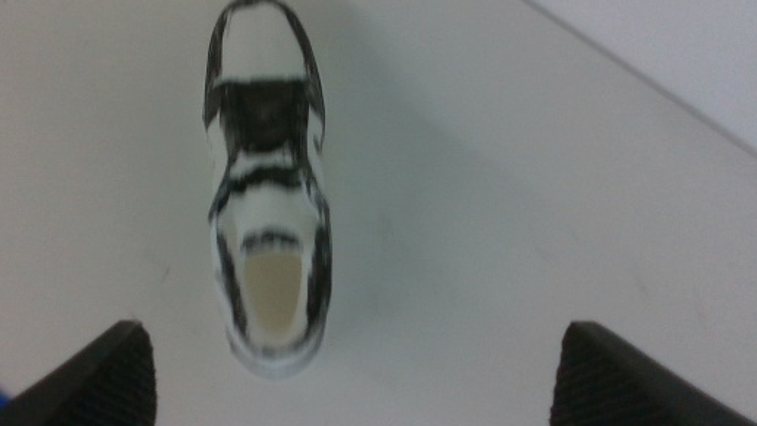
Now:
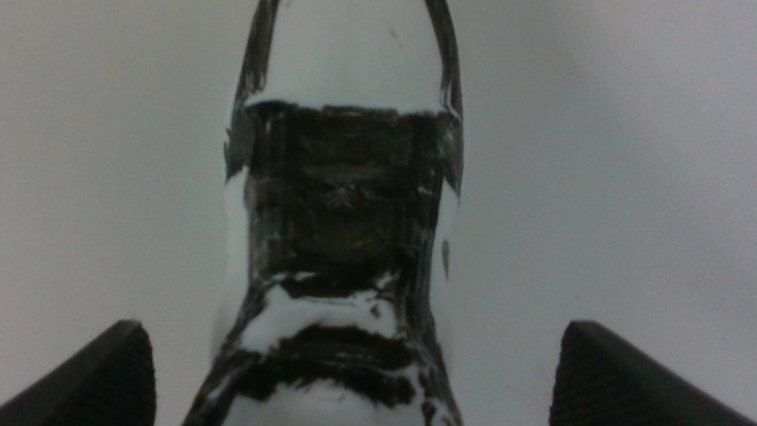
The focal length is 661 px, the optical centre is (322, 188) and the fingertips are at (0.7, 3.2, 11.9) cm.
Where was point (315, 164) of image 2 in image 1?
[250, 106]
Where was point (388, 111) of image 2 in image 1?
[280, 81]
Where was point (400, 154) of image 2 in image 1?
[287, 97]
